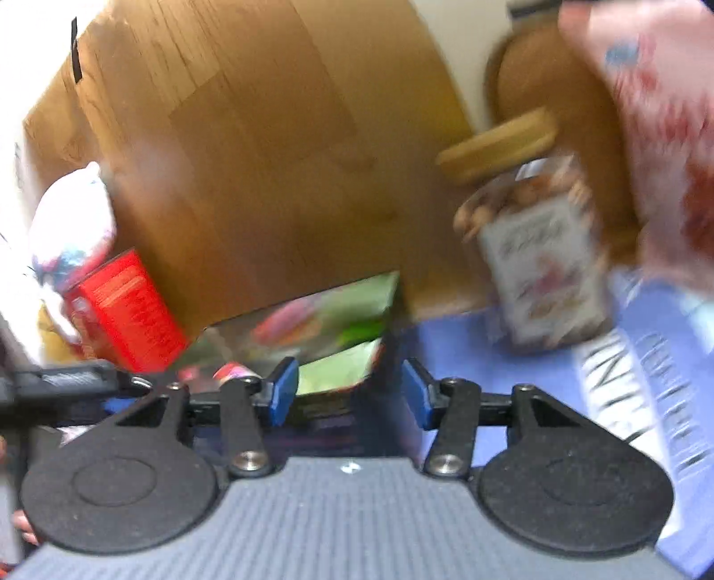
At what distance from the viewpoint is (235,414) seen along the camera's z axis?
0.241ft

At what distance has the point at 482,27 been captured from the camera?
17.1 cm

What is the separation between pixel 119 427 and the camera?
2.41 inches

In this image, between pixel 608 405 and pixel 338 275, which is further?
pixel 338 275

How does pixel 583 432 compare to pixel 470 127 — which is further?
pixel 470 127

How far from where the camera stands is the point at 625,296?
17.9cm

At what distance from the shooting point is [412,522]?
44mm

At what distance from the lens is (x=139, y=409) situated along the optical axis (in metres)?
0.072

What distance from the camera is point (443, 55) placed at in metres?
0.192

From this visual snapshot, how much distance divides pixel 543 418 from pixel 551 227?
0.111 metres

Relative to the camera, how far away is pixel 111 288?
318 mm

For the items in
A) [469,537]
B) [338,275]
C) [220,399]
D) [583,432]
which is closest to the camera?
[469,537]

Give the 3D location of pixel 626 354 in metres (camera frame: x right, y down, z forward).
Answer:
(0.169, 0.040, 0.150)

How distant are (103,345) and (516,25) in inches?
20.44

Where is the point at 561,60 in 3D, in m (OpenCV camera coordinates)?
(0.145, -0.159, 0.154)

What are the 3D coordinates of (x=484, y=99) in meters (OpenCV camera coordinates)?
(0.095, -0.136, 0.196)

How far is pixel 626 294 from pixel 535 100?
0.503ft

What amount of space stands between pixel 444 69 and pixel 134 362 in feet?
1.421

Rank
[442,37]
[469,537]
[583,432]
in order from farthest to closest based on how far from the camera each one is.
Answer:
[442,37], [583,432], [469,537]

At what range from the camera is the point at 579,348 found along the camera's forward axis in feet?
0.573

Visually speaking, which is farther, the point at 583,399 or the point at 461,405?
the point at 583,399

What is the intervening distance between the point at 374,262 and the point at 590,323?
7.01 inches
